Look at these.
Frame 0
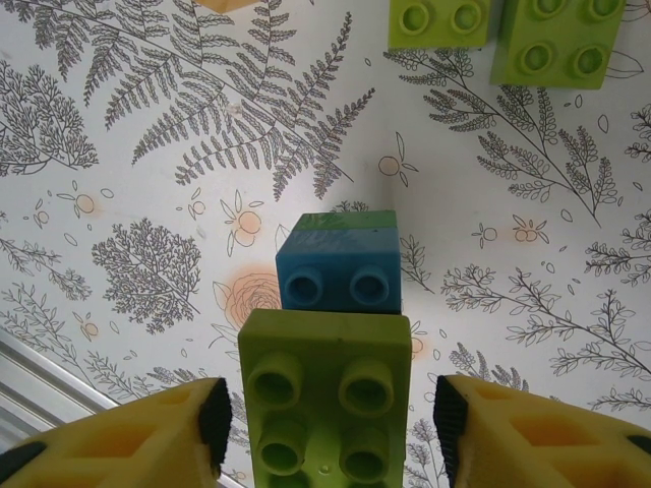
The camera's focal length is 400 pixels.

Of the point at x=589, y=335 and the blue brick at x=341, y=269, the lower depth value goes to the blue brick at x=341, y=269.
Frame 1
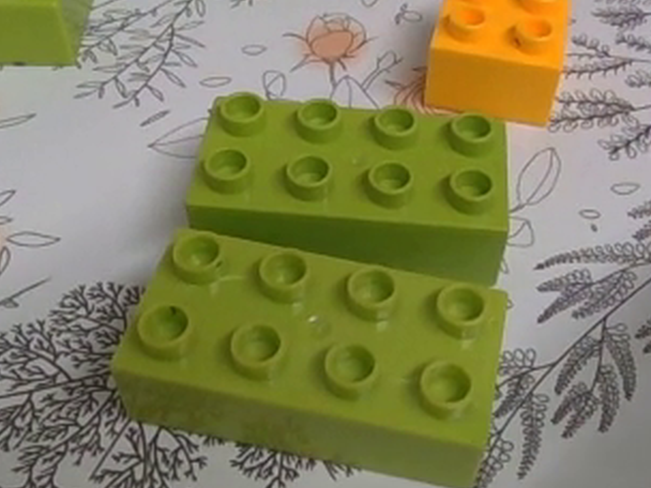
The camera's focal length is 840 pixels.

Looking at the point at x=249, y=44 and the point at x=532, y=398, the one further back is the point at x=249, y=44.
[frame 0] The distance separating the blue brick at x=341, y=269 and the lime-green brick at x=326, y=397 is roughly 31 millimeters.
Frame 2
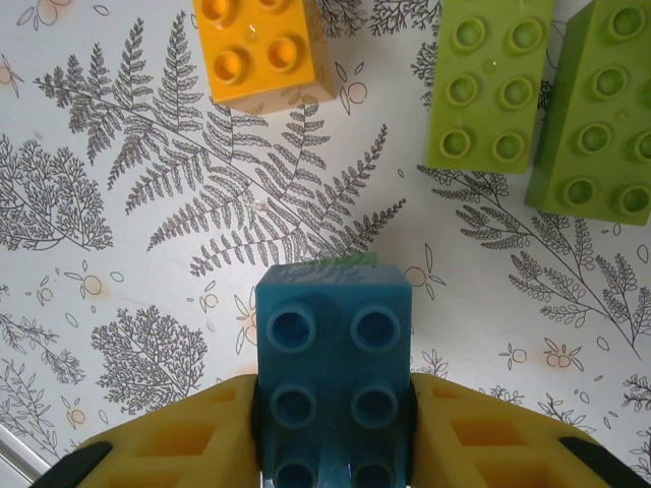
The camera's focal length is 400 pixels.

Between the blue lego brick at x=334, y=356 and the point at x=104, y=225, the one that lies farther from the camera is the point at x=104, y=225.
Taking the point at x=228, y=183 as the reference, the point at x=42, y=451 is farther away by 45 millimeters.
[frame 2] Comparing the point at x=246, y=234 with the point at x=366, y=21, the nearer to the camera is the point at x=366, y=21.
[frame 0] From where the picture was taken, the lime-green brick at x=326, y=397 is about 85 millimeters away.
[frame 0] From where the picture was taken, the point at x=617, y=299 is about 172 millimeters away.
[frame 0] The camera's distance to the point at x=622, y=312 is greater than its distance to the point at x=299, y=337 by 90 millimeters.
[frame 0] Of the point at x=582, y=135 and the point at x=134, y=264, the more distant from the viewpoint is the point at x=134, y=264.
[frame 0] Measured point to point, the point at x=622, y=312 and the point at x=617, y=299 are 7 millimeters apart.
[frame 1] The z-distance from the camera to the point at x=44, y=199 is 190 millimeters.
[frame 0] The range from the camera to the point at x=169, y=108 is 168 millimeters.
